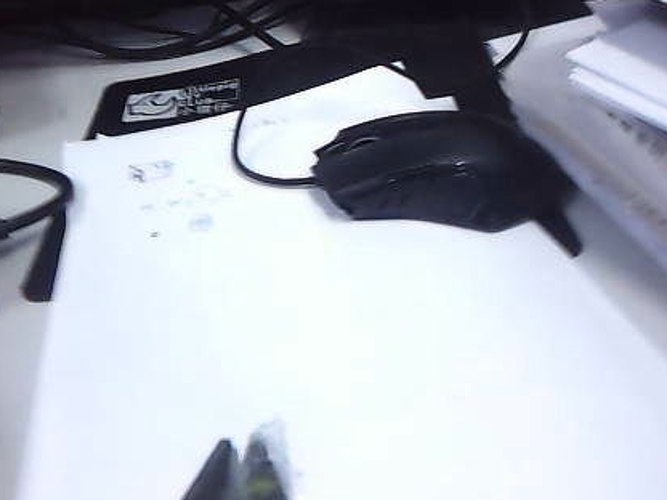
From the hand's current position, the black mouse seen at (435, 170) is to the right.
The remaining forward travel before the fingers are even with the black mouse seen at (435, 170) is 230 mm.
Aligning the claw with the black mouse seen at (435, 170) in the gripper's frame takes 64 mm to the right and 101 mm down.
